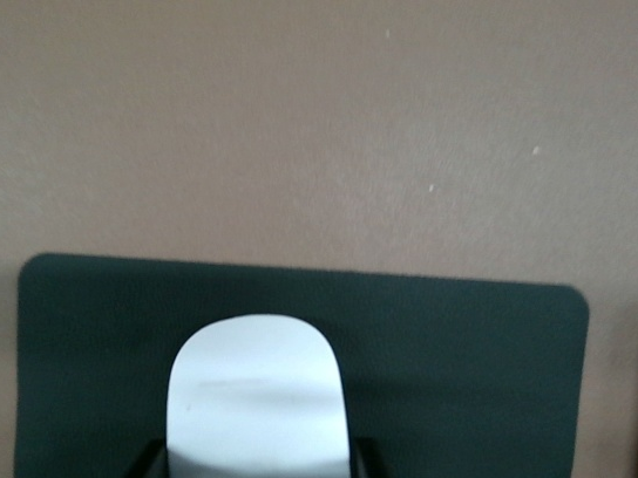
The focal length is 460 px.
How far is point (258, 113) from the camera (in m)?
0.153
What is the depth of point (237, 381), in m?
0.147
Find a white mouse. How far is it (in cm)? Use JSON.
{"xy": [257, 410], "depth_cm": 14.6}
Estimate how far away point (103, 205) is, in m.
0.156
